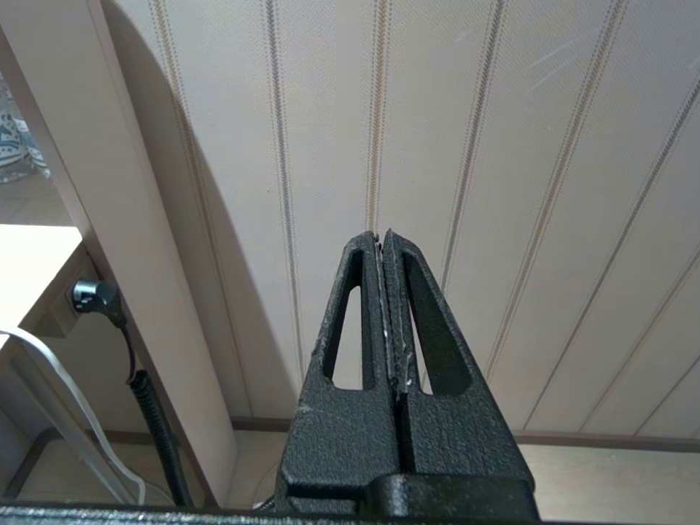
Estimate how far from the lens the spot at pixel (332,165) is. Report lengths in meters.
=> 0.595 m
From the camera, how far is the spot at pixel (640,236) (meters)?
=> 0.616 m
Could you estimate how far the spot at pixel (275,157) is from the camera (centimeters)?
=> 59.4 cm
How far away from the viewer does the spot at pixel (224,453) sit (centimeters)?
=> 93.2 cm
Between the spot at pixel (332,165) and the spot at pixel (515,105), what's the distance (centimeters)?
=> 22.5 cm
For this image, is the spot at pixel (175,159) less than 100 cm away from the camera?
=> Yes
